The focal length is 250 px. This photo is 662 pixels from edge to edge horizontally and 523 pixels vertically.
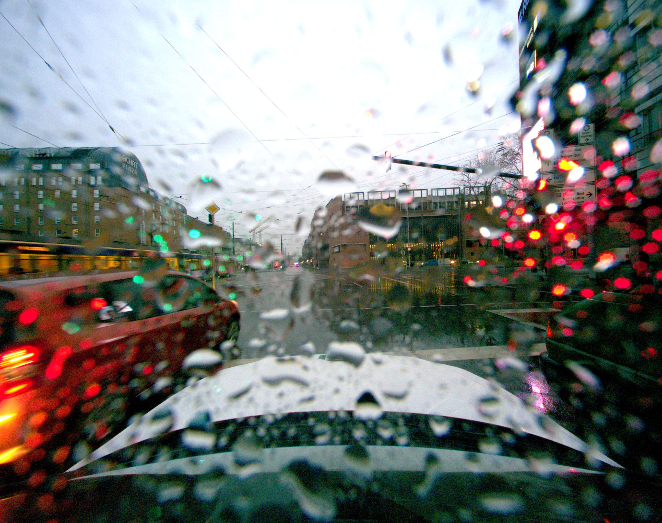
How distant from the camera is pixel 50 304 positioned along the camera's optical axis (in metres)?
1.88

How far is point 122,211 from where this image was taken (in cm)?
5354

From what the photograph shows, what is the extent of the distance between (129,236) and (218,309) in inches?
2672

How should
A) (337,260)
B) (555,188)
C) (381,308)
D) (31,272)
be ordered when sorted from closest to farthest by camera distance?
(31,272), (381,308), (555,188), (337,260)

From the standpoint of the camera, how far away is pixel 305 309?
26.0 ft

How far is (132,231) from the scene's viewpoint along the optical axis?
56395 mm

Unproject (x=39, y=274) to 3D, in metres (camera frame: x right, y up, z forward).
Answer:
(-2.45, -0.12, 2.05)

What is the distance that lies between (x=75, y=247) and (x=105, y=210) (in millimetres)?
54456

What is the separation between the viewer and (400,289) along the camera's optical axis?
138ft

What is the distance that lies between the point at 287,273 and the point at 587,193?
51.8m

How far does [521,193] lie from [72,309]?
16.4 metres

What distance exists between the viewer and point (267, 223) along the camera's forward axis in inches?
447

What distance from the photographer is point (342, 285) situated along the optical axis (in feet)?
224

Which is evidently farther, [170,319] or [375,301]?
[375,301]

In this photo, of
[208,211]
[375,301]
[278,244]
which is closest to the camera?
[375,301]

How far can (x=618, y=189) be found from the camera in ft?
36.1

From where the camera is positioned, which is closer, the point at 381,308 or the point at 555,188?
the point at 381,308

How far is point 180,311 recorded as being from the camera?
3.29m

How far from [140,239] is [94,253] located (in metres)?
55.1

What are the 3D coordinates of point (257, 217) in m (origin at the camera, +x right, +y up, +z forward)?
(-3.53, 1.89, 11.25)

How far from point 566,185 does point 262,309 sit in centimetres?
1489

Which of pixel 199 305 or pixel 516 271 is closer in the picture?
pixel 199 305

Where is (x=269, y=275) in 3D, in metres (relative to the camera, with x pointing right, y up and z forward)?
(-15.18, -3.51, 56.75)
